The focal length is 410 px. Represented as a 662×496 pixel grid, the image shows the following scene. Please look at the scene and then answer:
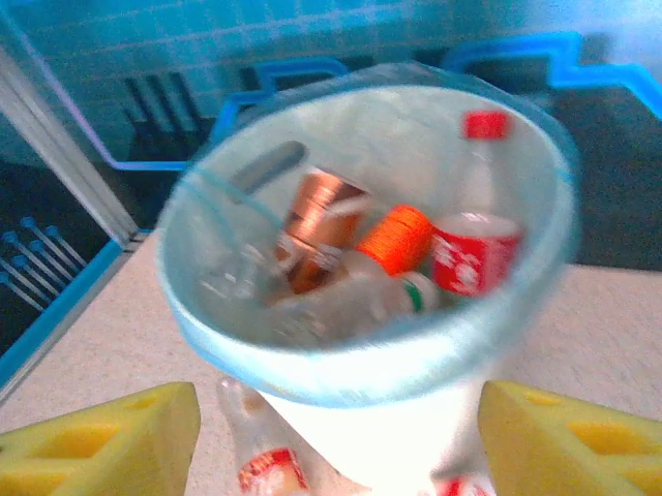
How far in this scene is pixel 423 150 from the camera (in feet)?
1.166

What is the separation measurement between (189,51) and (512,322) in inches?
19.49

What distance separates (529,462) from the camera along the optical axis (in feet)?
0.235

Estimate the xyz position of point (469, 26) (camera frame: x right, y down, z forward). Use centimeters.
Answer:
(12.8, -21.3, 37.7)

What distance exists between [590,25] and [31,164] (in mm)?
811

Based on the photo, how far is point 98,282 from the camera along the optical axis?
2.614 ft

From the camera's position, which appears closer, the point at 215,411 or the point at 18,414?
the point at 215,411

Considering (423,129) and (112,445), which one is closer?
(112,445)

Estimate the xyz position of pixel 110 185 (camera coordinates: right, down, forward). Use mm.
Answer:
(-425, -128, 769)

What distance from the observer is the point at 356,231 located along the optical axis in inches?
14.24

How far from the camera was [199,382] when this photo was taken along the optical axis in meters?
0.536

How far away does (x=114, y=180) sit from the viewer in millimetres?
753

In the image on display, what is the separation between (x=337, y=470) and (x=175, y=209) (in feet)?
1.015

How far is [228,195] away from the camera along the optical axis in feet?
1.119

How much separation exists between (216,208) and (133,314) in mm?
419

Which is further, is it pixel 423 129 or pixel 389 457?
pixel 423 129

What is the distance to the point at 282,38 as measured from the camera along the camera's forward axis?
447 mm

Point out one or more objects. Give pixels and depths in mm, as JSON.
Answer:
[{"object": "red cap", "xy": [485, 126], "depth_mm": 281}]
